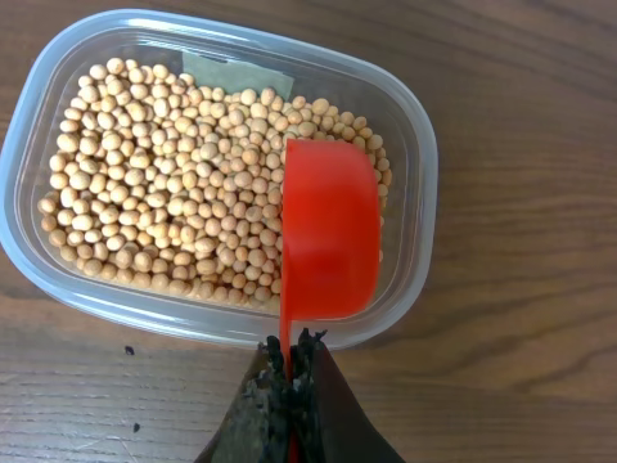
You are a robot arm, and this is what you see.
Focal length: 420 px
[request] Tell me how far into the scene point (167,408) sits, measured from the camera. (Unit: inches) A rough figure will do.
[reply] 8 inches
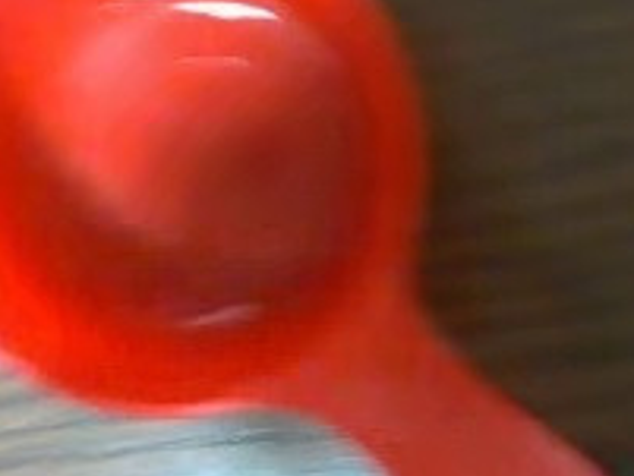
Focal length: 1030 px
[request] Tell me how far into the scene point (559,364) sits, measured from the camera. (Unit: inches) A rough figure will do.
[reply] 6 inches
